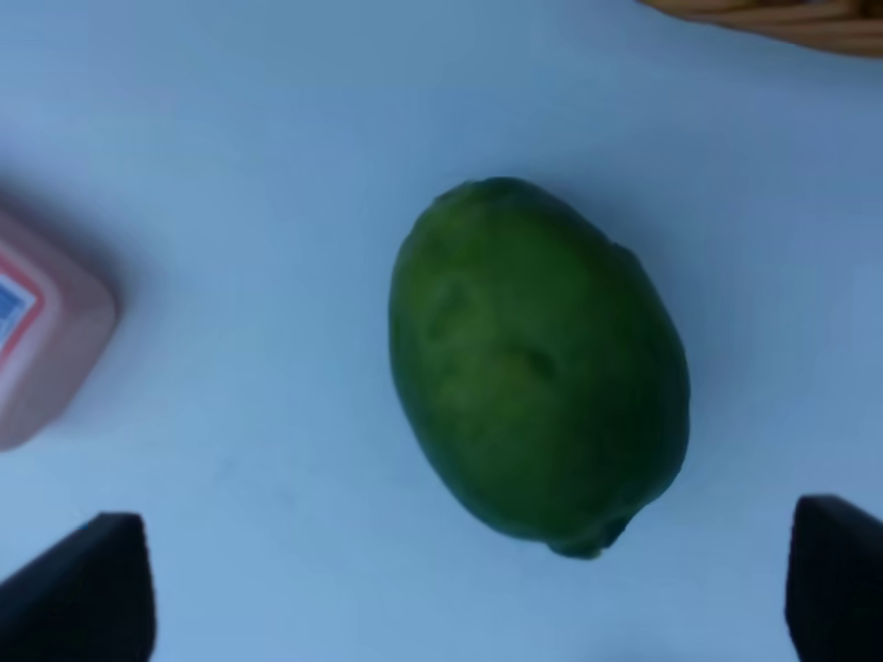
**Question:** How far apart sideways are the gripper tips and the tan basket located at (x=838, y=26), and in what direction in mm? Return JSON. Use signs: + is left.
**Answer:** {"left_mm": -78}

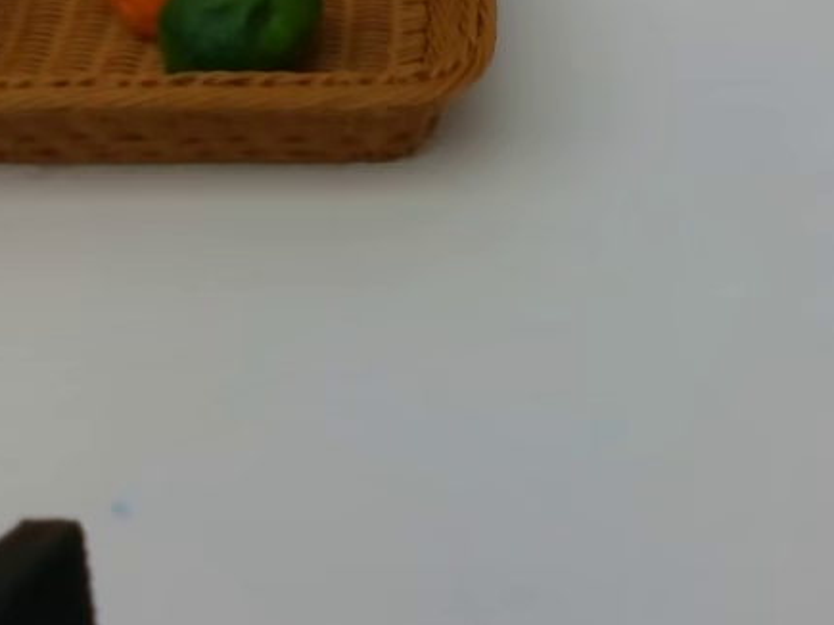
**Question:** How far apart sideways are the gripper tips and the green fruit, and in what direction in mm? Return JSON. Use signs: + is left.
**Answer:** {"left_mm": 83}

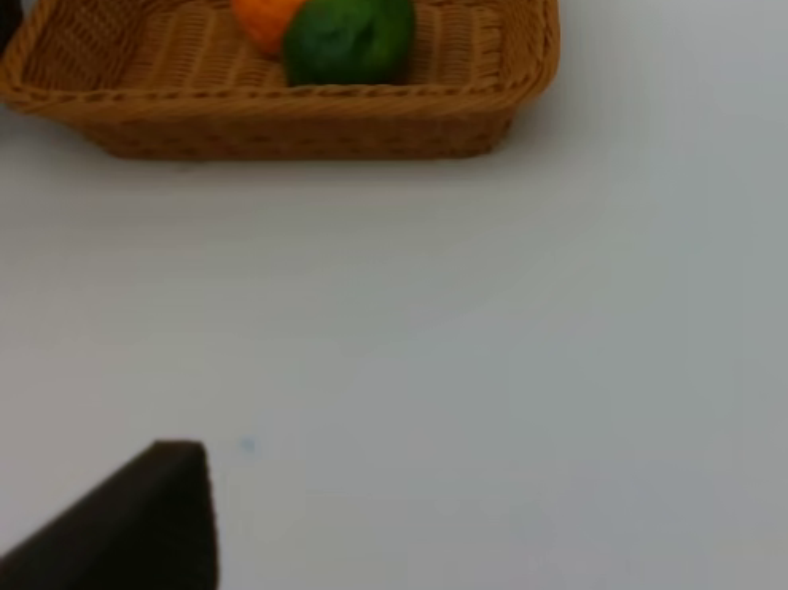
**Question:** How far apart sideways are the gripper tips and the green lime-like fruit, and in what direction in mm? Return JSON. Use signs: + is left.
**Answer:** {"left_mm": 79}

